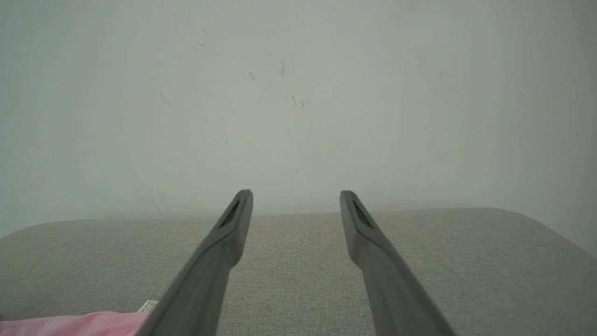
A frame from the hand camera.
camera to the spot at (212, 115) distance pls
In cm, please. Approx. 49.8 centimeters
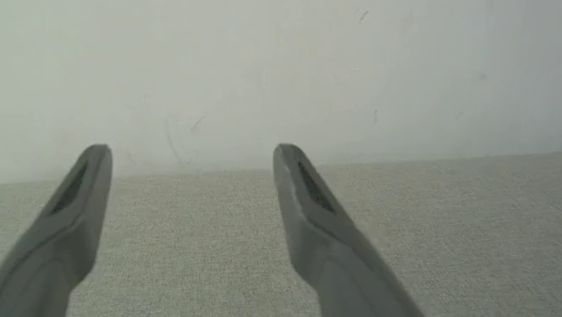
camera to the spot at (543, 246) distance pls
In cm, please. Approx. 29.9 centimeters
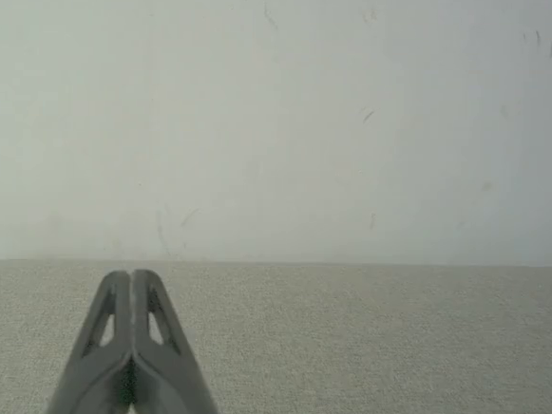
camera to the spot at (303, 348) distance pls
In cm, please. Approx. 33.6 centimeters
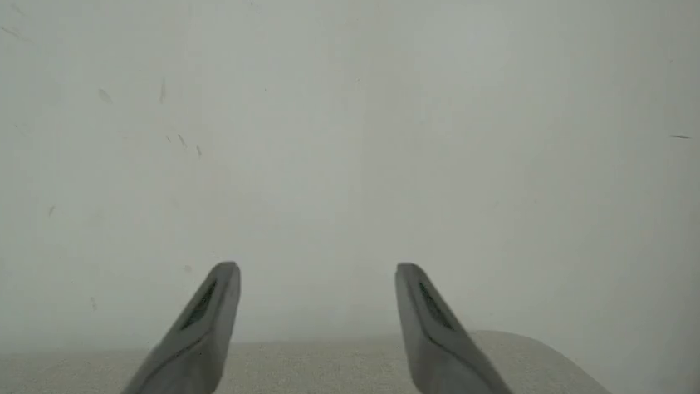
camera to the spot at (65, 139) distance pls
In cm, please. Approx. 44.1 centimeters
